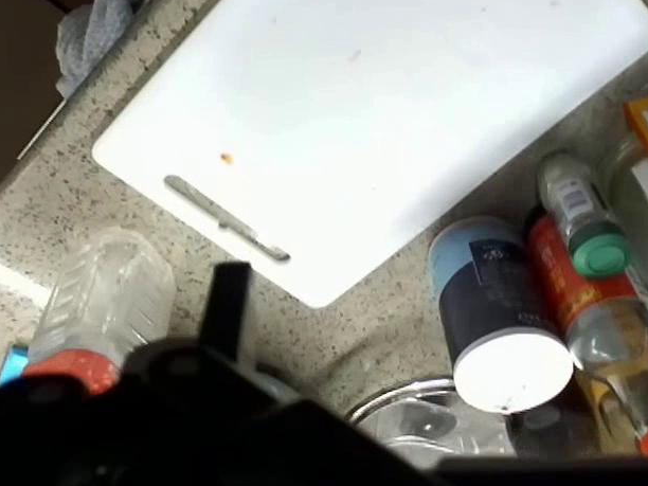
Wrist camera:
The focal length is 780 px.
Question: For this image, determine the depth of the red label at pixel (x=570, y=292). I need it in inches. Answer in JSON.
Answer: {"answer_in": 22.6}

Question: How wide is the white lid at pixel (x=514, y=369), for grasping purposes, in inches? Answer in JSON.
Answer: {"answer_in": 3.4}

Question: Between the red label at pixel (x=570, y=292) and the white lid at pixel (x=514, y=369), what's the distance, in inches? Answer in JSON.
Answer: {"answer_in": 2.8}

